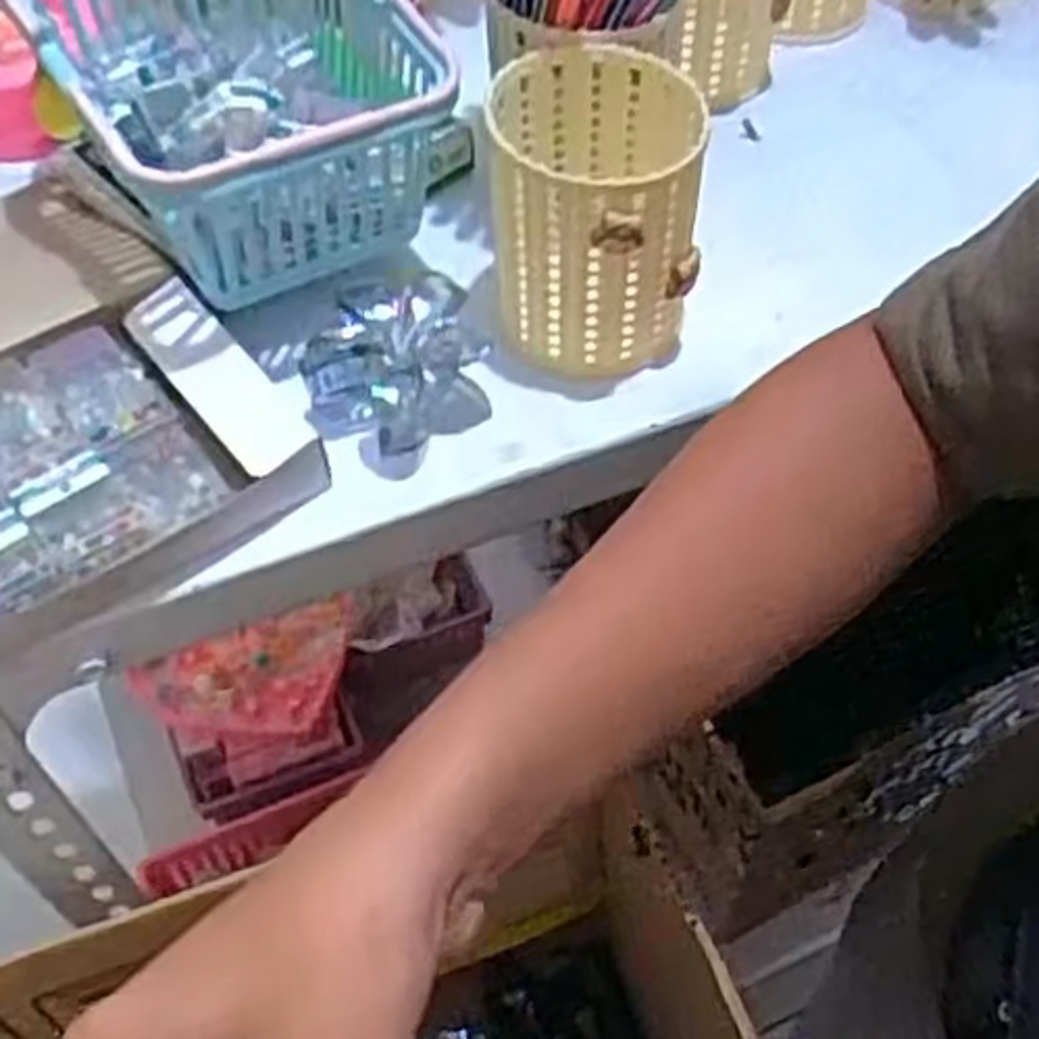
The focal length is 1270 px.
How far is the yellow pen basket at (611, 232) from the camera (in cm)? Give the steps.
Endpoints: (596, 41), (596, 382)
Real size ~ 13.8 cm
Size in the image = 382 - 41 = 341 px
Distance = focal length * real size / size in the image = 1270 * 13.8 / 341 = 51.4 cm
